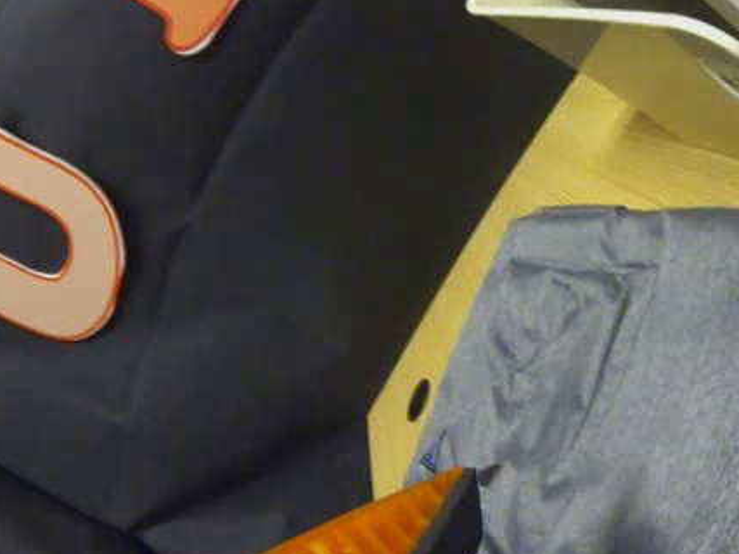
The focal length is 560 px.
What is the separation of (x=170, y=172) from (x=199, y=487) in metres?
0.556

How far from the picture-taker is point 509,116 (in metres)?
0.634

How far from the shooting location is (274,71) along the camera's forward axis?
1.897 ft

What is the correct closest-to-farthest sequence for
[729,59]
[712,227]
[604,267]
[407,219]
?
1. [729,59]
2. [712,227]
3. [604,267]
4. [407,219]

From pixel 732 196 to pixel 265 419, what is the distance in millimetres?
711

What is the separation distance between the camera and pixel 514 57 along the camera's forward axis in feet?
1.975

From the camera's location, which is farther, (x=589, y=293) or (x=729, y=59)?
(x=589, y=293)

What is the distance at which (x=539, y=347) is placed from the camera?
366mm

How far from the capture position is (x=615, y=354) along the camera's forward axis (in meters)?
0.284

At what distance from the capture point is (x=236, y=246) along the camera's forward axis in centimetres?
67.8

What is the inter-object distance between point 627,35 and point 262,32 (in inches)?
18.36

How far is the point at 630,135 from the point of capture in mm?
432

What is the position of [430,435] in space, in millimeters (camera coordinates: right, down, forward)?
(46, 158, 474)

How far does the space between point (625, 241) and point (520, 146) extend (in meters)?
0.373

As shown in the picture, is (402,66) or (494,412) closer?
(494,412)

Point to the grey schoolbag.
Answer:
(670,419)

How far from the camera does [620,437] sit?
0.240m

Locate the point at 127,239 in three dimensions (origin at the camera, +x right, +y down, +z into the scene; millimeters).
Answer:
(-318, -47, 663)
